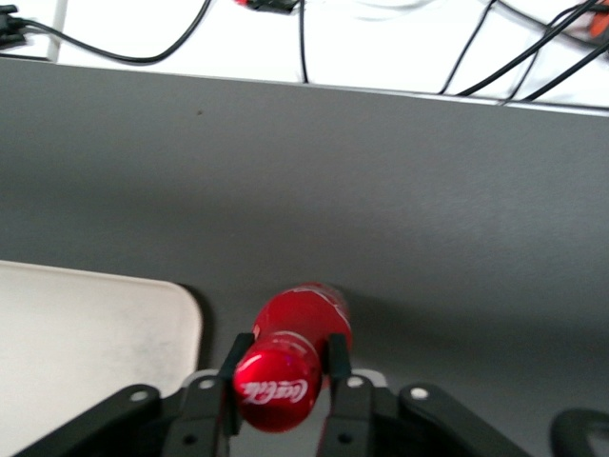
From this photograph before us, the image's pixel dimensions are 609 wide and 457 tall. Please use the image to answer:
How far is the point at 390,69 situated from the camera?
1.034 ft

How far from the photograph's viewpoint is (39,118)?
0.322m

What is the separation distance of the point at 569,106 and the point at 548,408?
24.4 cm

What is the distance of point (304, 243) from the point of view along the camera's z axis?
297 millimetres

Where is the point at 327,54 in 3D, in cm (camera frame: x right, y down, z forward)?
(1.7, -15.3, 31.9)

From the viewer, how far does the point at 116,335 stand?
0.296 m

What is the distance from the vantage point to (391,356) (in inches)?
11.14

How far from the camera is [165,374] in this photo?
0.952 feet

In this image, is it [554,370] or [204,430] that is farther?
[554,370]

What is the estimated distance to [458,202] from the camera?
29.3 centimetres

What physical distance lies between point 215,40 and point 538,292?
1.128 ft

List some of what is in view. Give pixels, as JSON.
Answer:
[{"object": "bottle", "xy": [303, 328]}]

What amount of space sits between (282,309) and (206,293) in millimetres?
152

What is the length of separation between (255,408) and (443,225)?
0.736 ft

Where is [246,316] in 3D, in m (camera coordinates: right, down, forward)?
(-0.049, 0.070, 0.293)

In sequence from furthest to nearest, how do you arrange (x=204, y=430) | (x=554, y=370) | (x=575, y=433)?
(x=554, y=370) → (x=575, y=433) → (x=204, y=430)

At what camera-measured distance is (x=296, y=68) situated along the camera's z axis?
1.050 ft

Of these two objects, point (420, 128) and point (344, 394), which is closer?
point (344, 394)
